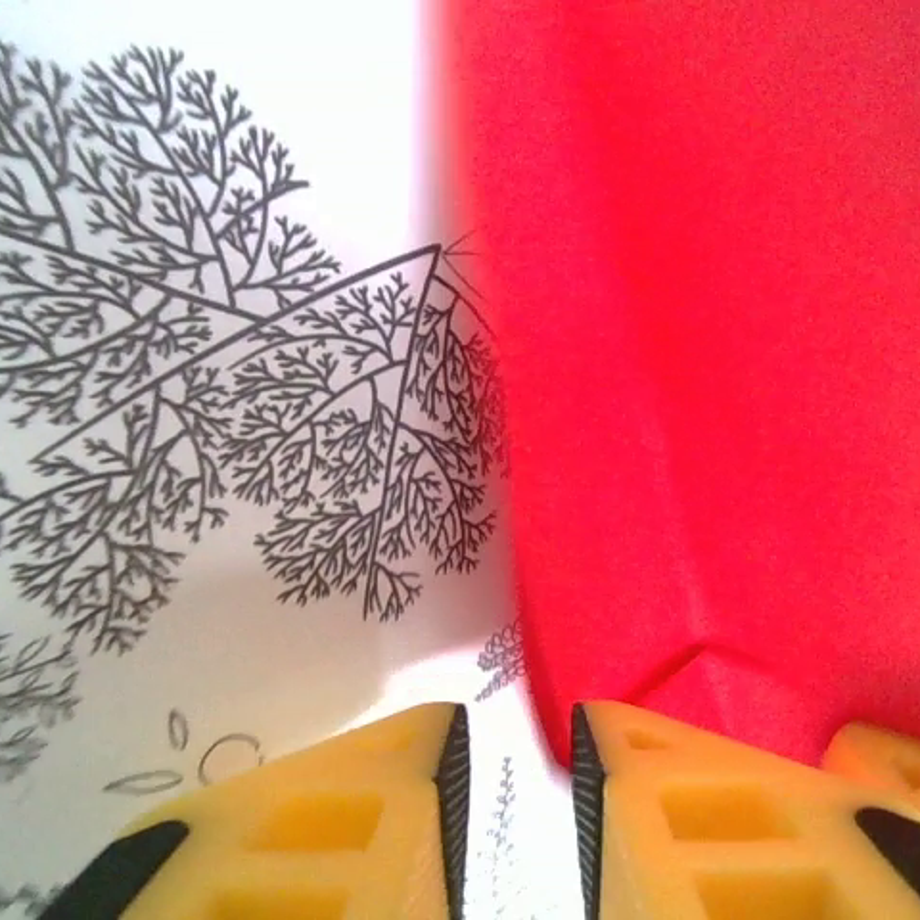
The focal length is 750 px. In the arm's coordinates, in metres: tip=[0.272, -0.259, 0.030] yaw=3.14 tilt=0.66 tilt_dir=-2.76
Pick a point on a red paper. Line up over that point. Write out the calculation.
Red paper: pixel (796, 248)
Going straight down, the gripper lands at: (451, 681)
Gap right in the picture: about 0.037 m
Gap up in the picture: about 0.059 m
Picture right, in the arm's axes = (cos(yaw), sin(yaw)) = (cos(3.14), sin(3.14)) = (-1.000, 0.002)
Picture up, in the arm's axes = (-sin(yaw), cos(yaw)) = (-0.002, -1.000)
Move = gap right * picture right + gap up * picture up = 0.037 * (-1.000, 0.002) + 0.059 * (-0.002, -1.000) = (-0.037, -0.059) m
New position = tip + move = (0.272, -0.259) + (-0.037, -0.059) = (0.235, -0.318) m
Distance to move = sqrt((-0.037)^2 + (-0.059)^2) = 0.070 m
Lined up to begin with (within 0.02 m)? 0.070 >= 0.02, so no
